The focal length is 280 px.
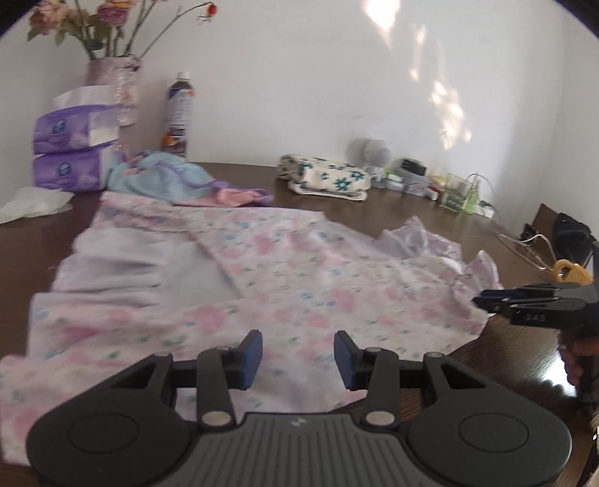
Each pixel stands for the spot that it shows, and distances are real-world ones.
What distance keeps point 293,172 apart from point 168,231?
31.7cm

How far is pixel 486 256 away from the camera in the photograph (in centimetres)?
32.8

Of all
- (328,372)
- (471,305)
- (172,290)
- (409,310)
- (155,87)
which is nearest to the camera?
(328,372)

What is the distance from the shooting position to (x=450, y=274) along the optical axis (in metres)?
0.338

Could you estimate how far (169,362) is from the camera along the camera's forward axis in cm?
8.4

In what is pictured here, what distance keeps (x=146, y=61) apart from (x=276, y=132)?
0.379m

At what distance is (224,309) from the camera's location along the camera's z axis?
0.191 m

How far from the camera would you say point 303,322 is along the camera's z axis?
20.4 centimetres

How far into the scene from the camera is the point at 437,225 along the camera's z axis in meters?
0.562

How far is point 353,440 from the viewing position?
0.165 feet

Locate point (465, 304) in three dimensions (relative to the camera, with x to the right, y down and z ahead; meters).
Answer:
(0.194, 0.040, 0.282)

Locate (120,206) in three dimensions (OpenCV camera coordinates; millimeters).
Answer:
(-207, -74, 268)

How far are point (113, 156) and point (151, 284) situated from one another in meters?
0.356

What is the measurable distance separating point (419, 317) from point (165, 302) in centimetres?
22.5

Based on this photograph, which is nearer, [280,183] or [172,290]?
[172,290]

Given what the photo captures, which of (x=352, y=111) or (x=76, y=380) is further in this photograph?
(x=352, y=111)

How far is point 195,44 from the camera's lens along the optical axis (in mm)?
437

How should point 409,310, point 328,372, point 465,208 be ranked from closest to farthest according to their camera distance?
point 328,372, point 409,310, point 465,208

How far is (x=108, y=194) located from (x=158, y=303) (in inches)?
7.40

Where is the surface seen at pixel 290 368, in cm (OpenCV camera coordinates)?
(-0.6, 6.2, 17.0)

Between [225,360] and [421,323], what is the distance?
8.04 inches

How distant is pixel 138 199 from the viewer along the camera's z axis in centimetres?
29.1

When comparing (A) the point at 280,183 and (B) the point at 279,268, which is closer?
(B) the point at 279,268
